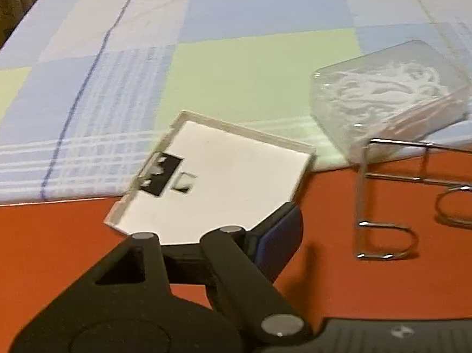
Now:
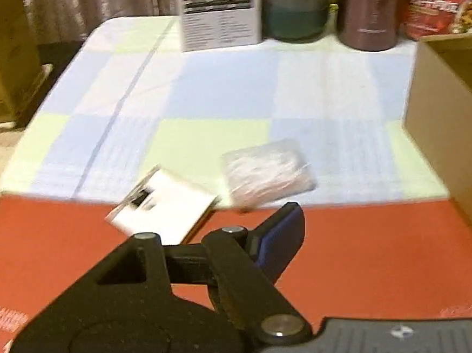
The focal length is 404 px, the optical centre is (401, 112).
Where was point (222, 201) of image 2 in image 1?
[322, 156]
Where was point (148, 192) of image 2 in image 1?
[175, 161]
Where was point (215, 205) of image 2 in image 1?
[314, 164]
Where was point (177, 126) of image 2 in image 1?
[206, 50]
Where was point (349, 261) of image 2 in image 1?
out of view
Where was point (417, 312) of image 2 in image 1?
out of view
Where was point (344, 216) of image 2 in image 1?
out of view
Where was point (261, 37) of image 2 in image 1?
out of view
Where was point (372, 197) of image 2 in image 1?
out of view
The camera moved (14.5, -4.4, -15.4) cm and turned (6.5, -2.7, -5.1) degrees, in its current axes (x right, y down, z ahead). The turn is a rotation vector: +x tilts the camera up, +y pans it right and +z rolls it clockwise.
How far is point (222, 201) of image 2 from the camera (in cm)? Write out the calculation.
Same point in image 1: (322, 156)
Lens distortion: too large to triangulate
Depth ≈ 37.4 cm
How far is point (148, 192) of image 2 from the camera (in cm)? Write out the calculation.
Same point in image 1: (175, 161)
Lens distortion: too large to triangulate
Depth ≈ 35.6 cm
